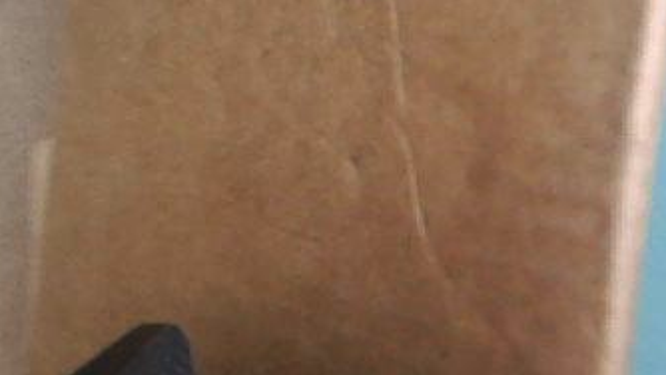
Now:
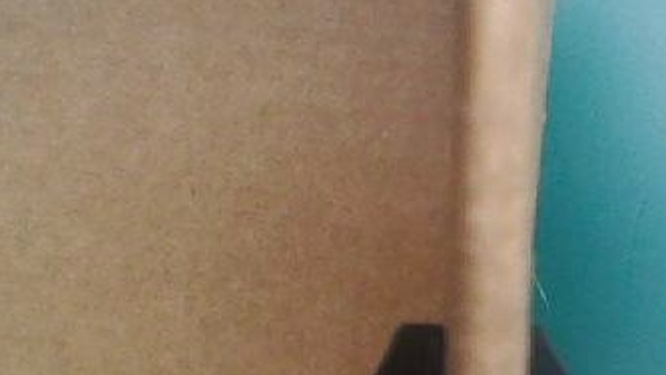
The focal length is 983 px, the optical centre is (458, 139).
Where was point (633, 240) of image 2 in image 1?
hidden
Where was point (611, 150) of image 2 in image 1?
hidden
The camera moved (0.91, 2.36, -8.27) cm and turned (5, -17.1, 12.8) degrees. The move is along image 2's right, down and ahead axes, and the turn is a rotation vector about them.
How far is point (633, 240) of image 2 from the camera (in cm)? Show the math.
Same point in image 1: hidden, so can't triangulate
Depth ≈ 26.3 cm
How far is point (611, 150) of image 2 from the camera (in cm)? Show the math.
Same point in image 1: hidden, so can't triangulate
Depth ≈ 26.6 cm
